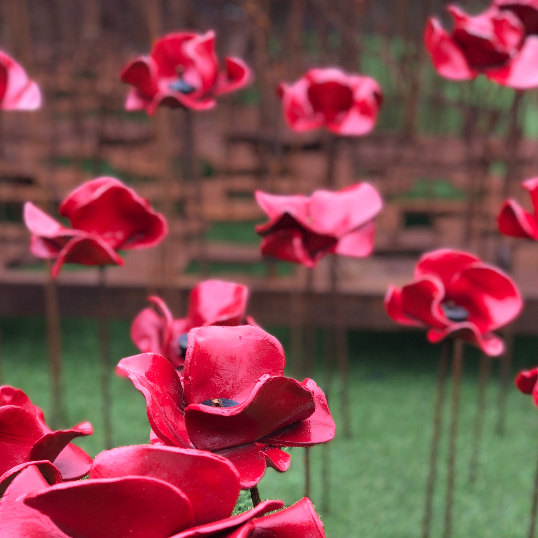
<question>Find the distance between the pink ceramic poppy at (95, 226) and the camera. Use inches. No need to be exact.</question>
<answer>Roughly 35 in from the viewpoint.</answer>
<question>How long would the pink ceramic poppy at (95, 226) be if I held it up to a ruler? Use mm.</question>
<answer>around 95 mm</answer>
